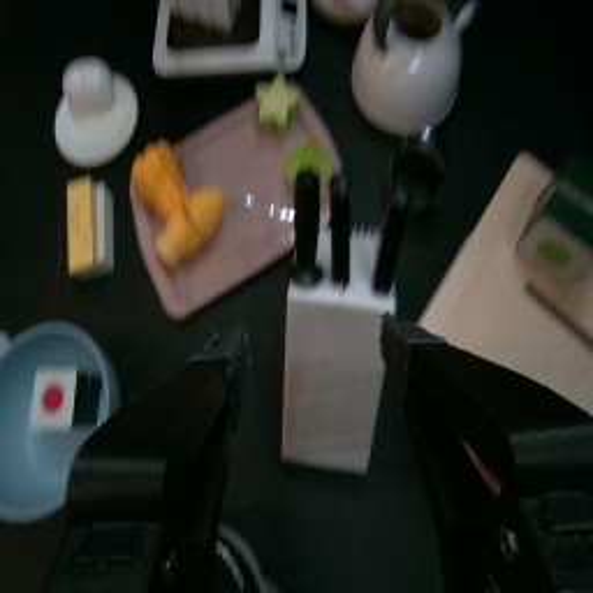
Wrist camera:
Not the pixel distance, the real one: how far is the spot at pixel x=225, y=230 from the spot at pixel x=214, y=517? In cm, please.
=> 34.6
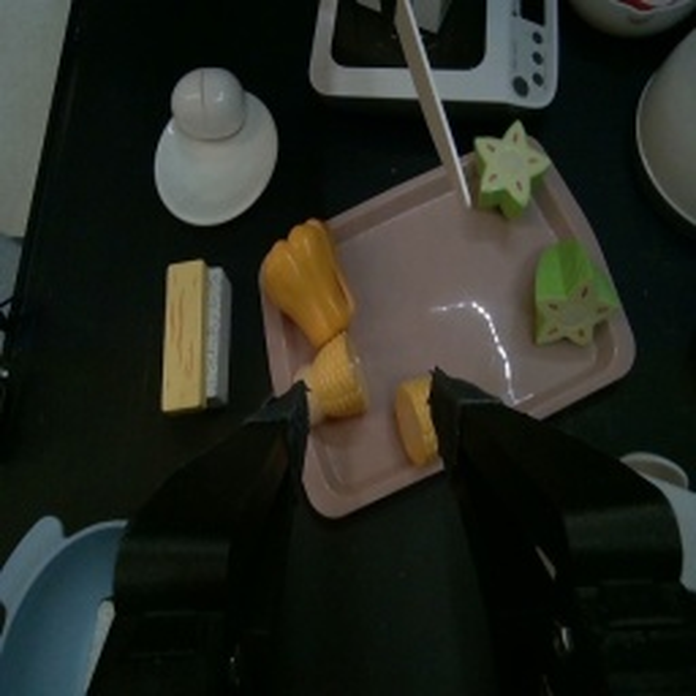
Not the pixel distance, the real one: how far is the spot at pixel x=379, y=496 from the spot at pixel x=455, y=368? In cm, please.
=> 7.8
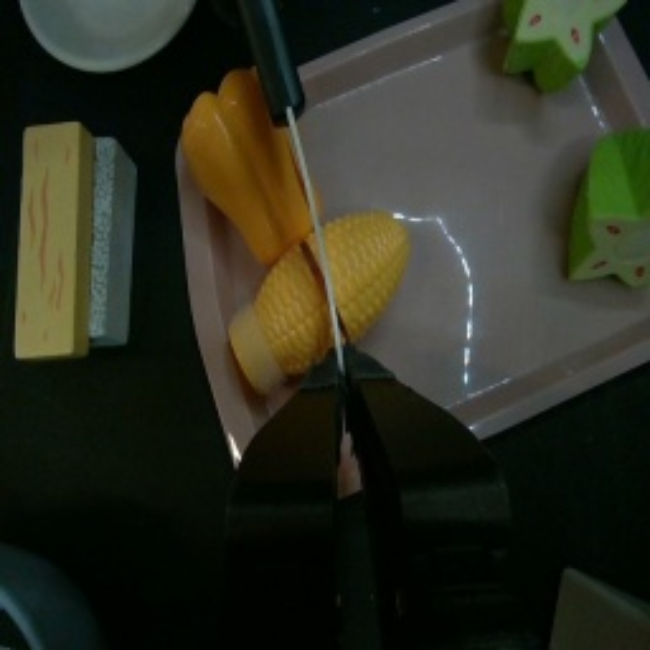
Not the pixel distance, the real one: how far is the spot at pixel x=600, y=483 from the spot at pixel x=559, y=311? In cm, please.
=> 5.7
